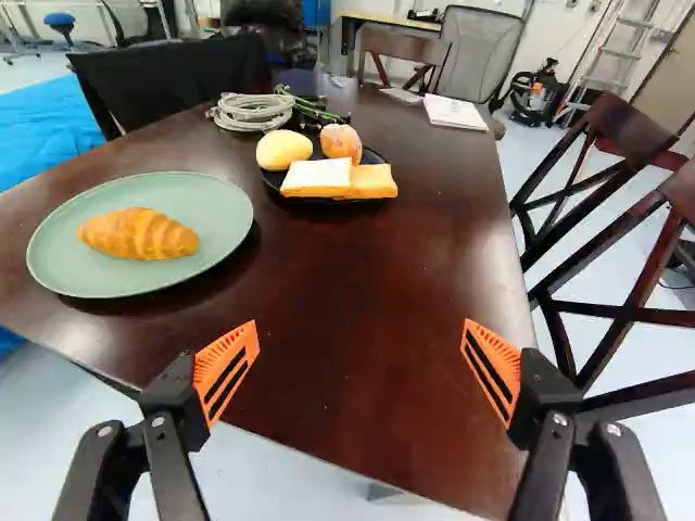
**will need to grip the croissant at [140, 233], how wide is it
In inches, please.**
~2.4 in

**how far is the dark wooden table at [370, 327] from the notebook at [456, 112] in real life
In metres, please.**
~0.851 m

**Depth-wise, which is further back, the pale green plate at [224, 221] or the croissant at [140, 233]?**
The pale green plate

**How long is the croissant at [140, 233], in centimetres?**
~13.3 cm

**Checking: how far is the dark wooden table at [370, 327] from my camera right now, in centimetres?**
~28.2 cm

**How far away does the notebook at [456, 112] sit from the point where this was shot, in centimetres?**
~82.7 cm

